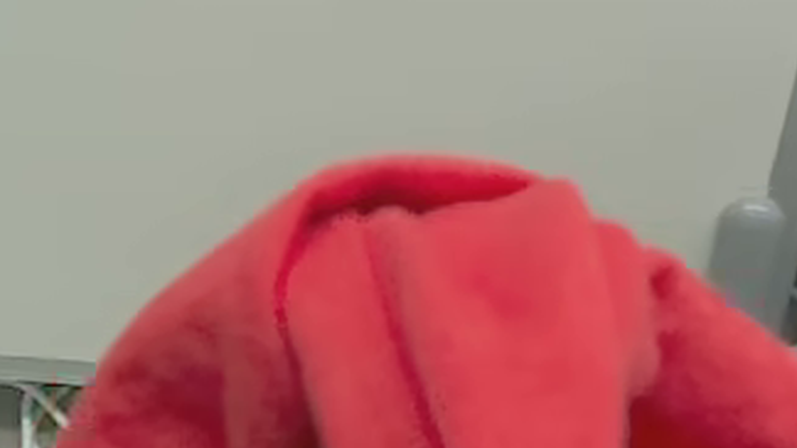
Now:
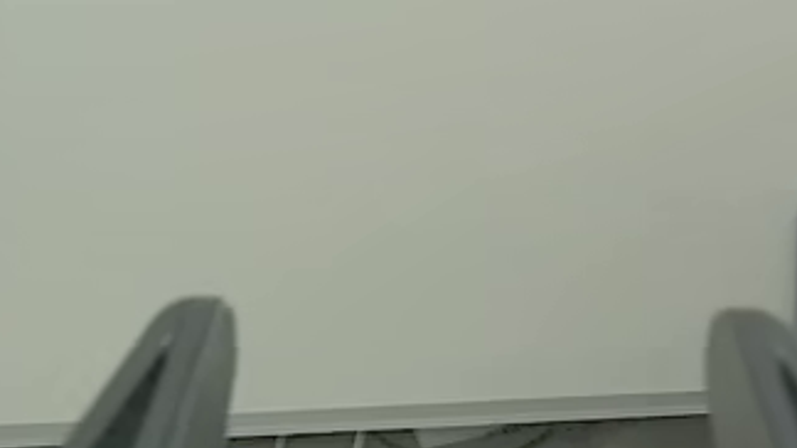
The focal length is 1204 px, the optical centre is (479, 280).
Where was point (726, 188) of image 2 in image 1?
[642, 194]
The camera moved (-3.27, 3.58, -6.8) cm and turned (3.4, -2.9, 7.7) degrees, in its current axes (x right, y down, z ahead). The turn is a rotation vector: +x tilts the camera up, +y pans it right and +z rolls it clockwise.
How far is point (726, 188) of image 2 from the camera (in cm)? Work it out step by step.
In image 1: (642, 194)
Lens distortion: small
Without the rotation = (642, 194) rotated by (-3.4, 2.9, -7.7) degrees = (695, 240)
Disparity in y = 240 - 188 = 52 px
Pixels from centre = 240 - 280 = -40 px
Depth = (focal length * move down - pixels from centre * move ahead) / disparity = (1204 * 3.58 - (-40) * (-6.8)) / 52 = (4310.32 - 272) / 52 = 4038.32 / 52 = 77.7 cm
